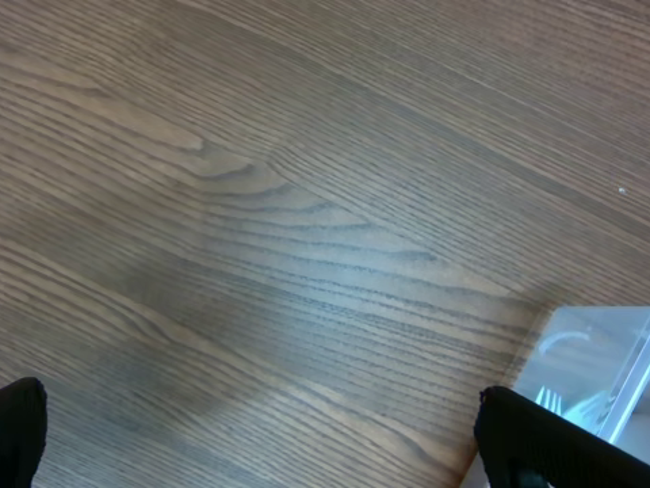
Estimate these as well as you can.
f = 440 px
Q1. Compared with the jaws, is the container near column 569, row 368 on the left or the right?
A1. right

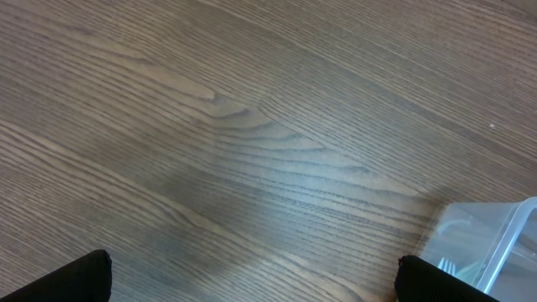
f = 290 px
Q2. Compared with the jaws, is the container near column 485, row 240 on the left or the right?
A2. right

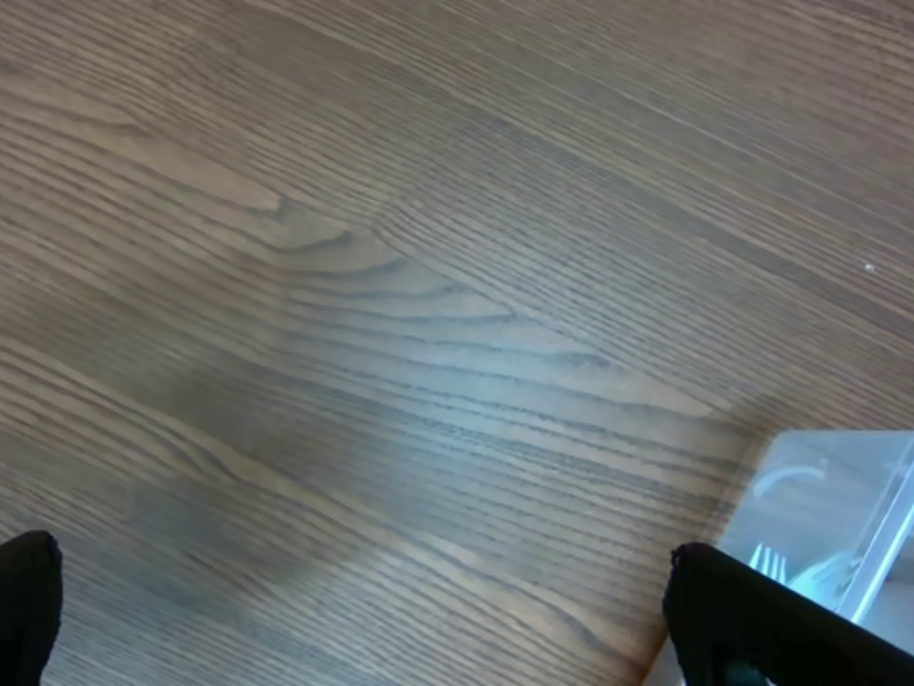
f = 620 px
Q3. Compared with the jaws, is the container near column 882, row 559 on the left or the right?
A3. right

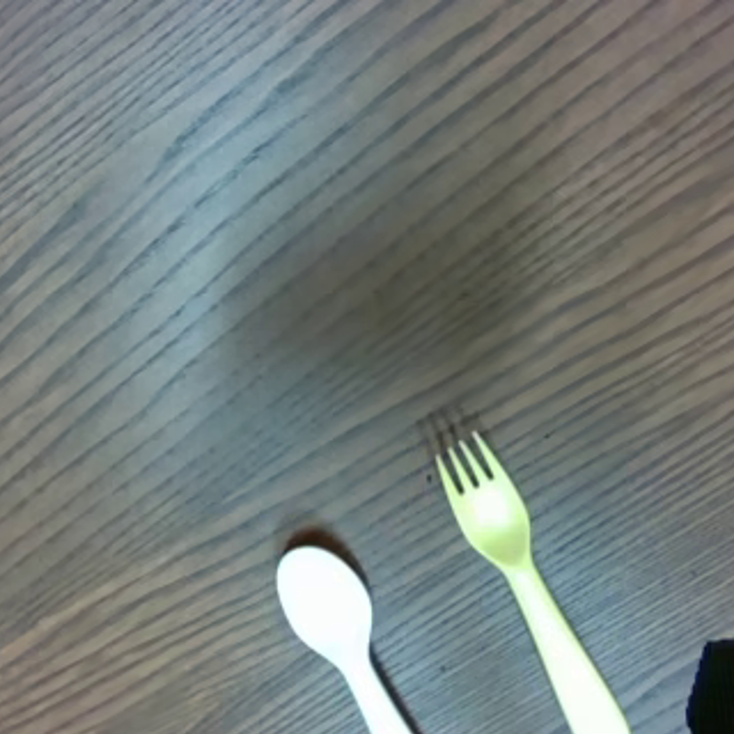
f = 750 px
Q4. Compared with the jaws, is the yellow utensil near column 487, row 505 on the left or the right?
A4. right

